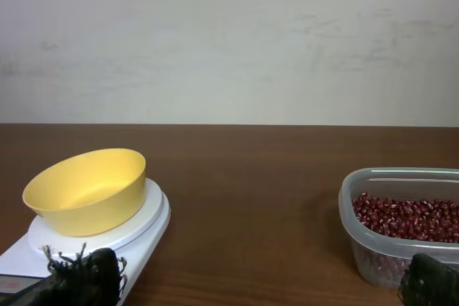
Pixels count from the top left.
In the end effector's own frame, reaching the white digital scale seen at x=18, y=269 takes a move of 24.5 cm to the left, 15.2 cm down and 14.7 cm forward.
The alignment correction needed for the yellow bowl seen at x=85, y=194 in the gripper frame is 22.0 cm to the left and 12.2 cm down.
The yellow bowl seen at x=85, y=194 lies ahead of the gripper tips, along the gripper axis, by 23.8 cm.
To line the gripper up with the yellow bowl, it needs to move 22.0 cm to the left.
